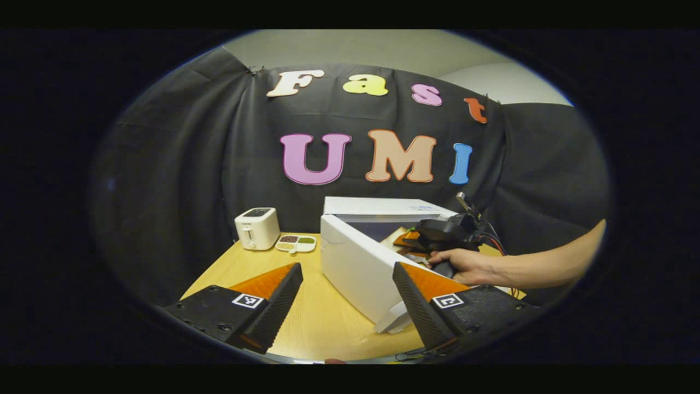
How much farther the divided dish at <296, 243> is than the small white toaster at <257, 228> from the camera: 14 cm.
How much farther the spot at <341, 119> is than the wooden table at <317, 317> from the camera: 38 cm.
How much farther the spot at <482, 208> is than the spot at <360, 138> from the camera: 15 cm.
How much farther the spot at <460, 128> is than the spot at <234, 100> from the camera: 19 cm.
The estimated depth of the spot at <441, 80> from the camera is 65 cm.
From the small white toaster at <257, 228> to the wooden table at <317, 317> it is 39 cm.
From the viewpoint of this photo, the spot at <366, 130> is 71 cm away.
